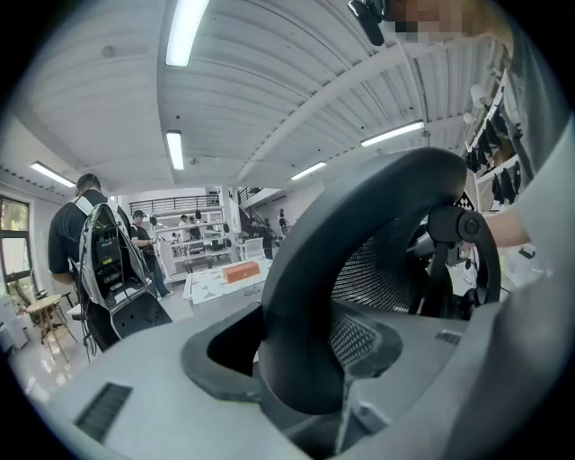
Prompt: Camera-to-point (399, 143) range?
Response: The camera is 258 cm from point (399, 143).

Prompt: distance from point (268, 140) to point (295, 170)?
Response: They're about 195 cm apart.

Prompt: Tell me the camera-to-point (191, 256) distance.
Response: The depth is 309 cm.

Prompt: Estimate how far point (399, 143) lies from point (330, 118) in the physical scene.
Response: Just about 228 cm.

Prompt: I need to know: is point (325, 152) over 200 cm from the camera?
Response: yep

